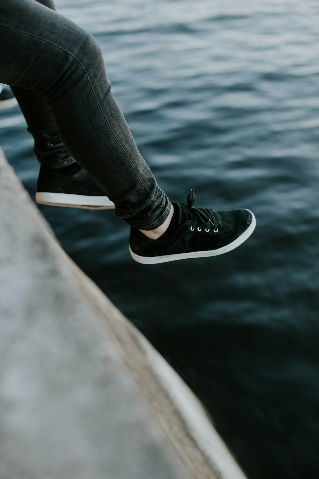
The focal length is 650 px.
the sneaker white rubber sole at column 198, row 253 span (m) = 0.27
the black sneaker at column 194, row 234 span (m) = 0.28
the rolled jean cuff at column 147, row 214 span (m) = 0.11
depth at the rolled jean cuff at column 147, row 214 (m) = 1.26
